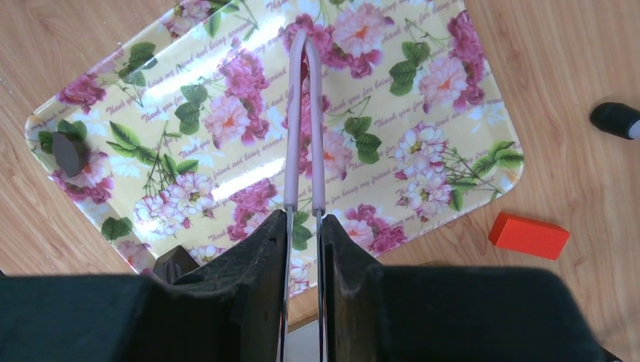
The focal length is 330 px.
Question: Swinging the camera left or right would put the small red block near (521, 234) closer to the centre of view. Which is it?
Answer: Right.

Question: Would cropping away the left half of this picture keep the small red block near (521, 234) in view?
Answer: Yes.

